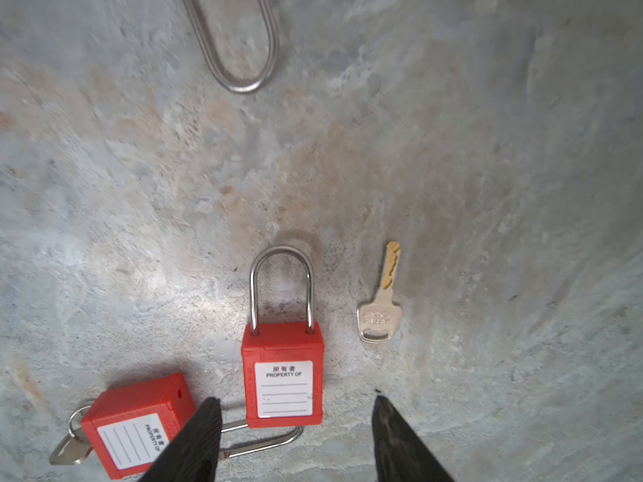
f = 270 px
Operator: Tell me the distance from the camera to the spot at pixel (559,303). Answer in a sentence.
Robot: The spot at pixel (559,303) sits about 0.163 meters away.
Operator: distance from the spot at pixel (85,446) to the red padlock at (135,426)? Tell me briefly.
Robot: Looks like 0.039 meters.
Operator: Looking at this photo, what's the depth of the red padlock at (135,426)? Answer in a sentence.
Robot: That's 0.117 meters.
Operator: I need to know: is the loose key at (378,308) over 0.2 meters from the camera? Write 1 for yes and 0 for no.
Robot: 0
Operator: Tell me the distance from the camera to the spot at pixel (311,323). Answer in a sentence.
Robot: Its depth is about 0.132 meters.
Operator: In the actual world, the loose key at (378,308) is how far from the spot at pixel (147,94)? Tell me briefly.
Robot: roughly 0.141 meters
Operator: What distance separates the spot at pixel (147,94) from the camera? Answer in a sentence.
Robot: I'd estimate 0.107 meters.
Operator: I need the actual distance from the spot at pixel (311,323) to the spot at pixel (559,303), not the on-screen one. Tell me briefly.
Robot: 0.138 meters or so.
